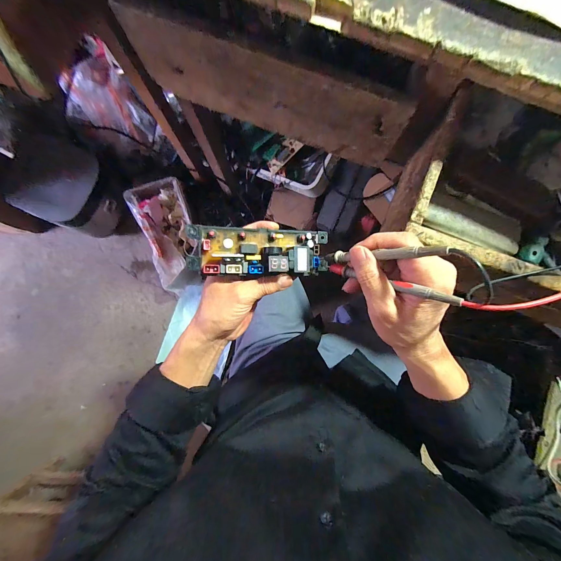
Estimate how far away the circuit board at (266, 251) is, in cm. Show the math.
Endpoints: (186, 234), (328, 241)
Real size ≈ 15.9 cm
Size in pixels = √((328 − 186)² + (241 − 234)²) = 142 px
Focal length ≈ 260 px
Depth = focal length × real size / size in pixels = 260 × 15.9 / 142 = 29.1 cm
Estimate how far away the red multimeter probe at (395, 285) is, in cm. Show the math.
Endpoints: (329, 268), (462, 302)
Real size ≈ 12.8 cm
Size in pixels = √((462 − 329)² + (302 − 268)²) = 137 px
Depth = focal length × real size / size in pixels = 260 × 12.8 / 137 = 24.3 cm
